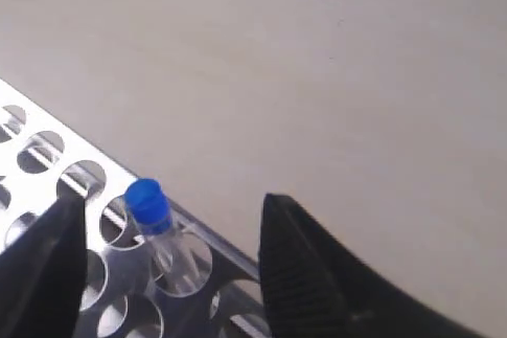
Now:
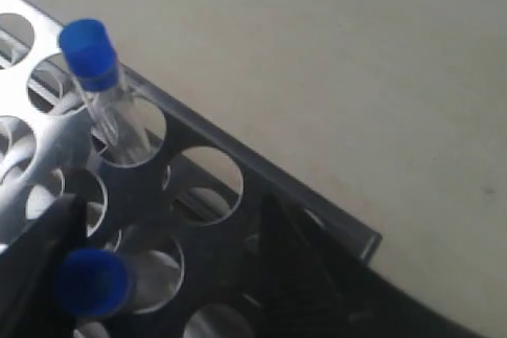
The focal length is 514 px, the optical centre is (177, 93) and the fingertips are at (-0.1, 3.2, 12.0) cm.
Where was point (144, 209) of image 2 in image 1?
[195, 335]
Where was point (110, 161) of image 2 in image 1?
[165, 290]
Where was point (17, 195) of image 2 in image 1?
[91, 317]
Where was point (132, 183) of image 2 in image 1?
[184, 311]
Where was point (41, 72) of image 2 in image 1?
[113, 203]
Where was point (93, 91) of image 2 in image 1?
[149, 234]
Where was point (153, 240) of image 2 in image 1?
out of view
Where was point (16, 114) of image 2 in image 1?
[90, 247]
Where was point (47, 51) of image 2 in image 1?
[116, 192]
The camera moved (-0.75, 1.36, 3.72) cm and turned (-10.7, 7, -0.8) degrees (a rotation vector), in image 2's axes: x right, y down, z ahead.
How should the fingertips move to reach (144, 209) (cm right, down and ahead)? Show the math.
Match in image 1: (195, 335)
Lens distortion: small, but the point shifts too little to triangulate reliably
Depth by eye ≈ 13.5 cm
Right of the camera = (x - centre x) * depth / focal length = (144 - 177) * 13.5 / 514 = -0.9 cm
Down from the camera = (y - centre y) * depth / focal length = (209 - 93) * 13.5 / 514 = 3.0 cm
From the fingertips = (right, down, depth) - fingertips = (-0.9, 3.0, 13.5) - (-0.1, 3.2, 12.0) = (-0.8, -0.2, 1.5) cm
Would closing now pinch that exact spot? maybe
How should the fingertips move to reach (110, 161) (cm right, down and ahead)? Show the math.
Match in image 1: (165, 290)
Lens distortion: small
Without the rotation = (165, 290) rotated by (10.7, -7, 0.8) degrees = (102, 187)
Parallax in y = 187 - 161 = 26 px
Pixels from centre = 187 - 93 = 94 px
Depth = (focal length * move down - pixels from centre * move ahead) / parallax = (514 * 1.36 - 94 * 3.72) / 26 = (699.04 - 349.68) / 26 = 349.36 / 26 = 13.4 cm
Right of the camera = (x - centre x) * depth / focal length = (110 - 177) * 13.4 / 514 = -1.7 cm
Down from the camera = (y - centre y) * depth / focal length = (161 - 93) * 13.4 / 514 = 1.8 cm
From the fingertips = (right, down, depth) - fingertips = (-1.7, 1.8, 13.4) - (-0.1, 3.2, 12.0) = (-1.6, -1.4, 1.4) cm
Would closing now pinch that exact spot? no
